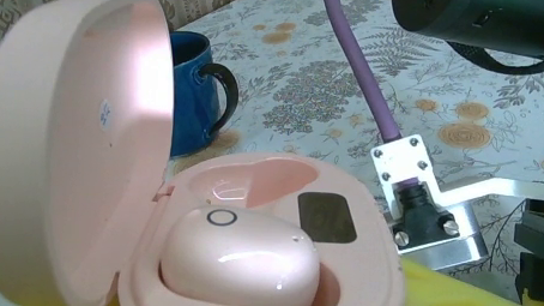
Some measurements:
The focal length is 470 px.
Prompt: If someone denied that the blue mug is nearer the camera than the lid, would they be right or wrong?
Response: right

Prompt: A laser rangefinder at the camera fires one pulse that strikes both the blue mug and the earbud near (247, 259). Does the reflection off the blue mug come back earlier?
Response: no

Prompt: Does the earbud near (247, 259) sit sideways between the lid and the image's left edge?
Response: no

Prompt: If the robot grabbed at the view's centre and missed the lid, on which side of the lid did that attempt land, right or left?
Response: right

